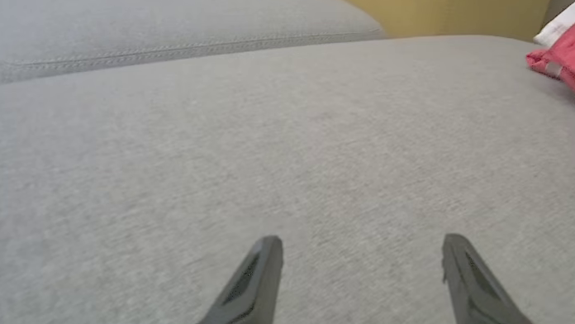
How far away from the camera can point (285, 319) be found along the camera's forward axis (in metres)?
0.123

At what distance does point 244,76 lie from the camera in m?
0.299

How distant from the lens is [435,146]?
0.215 m

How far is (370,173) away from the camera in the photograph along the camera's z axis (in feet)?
0.622

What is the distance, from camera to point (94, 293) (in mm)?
131

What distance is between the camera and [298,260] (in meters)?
0.143

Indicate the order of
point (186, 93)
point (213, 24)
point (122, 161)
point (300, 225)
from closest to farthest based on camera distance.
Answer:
1. point (300, 225)
2. point (122, 161)
3. point (186, 93)
4. point (213, 24)

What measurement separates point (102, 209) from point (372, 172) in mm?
113

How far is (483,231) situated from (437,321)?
0.054 meters

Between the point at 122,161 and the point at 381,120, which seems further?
the point at 381,120

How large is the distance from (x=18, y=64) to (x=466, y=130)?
455mm

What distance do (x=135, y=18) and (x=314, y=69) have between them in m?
0.312

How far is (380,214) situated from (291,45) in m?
0.464

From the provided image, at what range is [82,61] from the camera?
48.3 cm

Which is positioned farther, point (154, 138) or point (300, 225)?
point (154, 138)

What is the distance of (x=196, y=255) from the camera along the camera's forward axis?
0.475 feet

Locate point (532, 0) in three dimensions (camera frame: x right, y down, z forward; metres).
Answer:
(0.434, -0.292, 0.692)

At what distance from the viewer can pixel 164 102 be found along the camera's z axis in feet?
0.836

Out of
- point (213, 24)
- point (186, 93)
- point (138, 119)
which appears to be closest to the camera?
point (138, 119)

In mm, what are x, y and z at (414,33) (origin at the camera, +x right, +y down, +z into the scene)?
(214, -217, 688)

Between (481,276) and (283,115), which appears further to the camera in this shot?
(283,115)

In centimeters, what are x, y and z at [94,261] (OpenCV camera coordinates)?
(-6.3, 3.3, 14.3)
